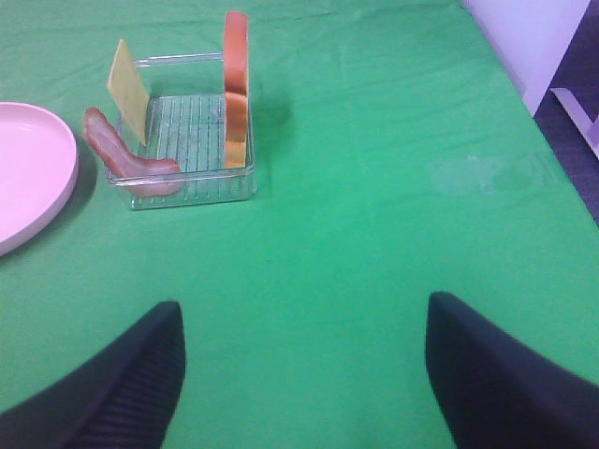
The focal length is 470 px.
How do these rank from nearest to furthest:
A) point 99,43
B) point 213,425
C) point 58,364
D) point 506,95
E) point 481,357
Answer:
1. point 481,357
2. point 213,425
3. point 58,364
4. point 506,95
5. point 99,43

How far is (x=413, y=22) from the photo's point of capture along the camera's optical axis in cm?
65.3

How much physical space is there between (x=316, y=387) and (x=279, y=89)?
1.163 ft

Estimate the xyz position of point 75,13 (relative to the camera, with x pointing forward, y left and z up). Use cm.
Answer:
(67.1, 31.8, 27.6)

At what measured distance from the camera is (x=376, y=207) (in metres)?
0.450

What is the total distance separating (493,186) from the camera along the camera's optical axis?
464mm

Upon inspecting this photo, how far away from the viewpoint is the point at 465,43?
0.620m

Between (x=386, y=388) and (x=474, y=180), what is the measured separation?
23.2cm

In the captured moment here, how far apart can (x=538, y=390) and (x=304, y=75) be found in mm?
544

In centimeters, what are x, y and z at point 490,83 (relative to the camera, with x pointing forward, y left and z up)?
(56.6, -22.9, 14.9)

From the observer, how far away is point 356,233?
43.2 centimetres

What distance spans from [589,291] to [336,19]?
0.468 meters

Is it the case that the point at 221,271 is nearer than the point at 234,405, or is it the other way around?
the point at 234,405

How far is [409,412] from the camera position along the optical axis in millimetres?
334

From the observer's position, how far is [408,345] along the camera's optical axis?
0.364 m

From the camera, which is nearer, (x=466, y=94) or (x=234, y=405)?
(x=234, y=405)

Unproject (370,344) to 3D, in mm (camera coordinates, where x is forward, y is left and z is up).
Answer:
(365, -55, -106)

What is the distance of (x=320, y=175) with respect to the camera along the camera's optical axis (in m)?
0.478

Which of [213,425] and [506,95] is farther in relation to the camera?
[506,95]

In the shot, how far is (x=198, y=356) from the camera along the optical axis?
0.361m

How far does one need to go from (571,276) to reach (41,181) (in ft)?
1.621

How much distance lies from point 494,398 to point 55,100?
0.588 metres

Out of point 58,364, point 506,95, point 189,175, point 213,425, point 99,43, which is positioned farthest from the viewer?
point 99,43
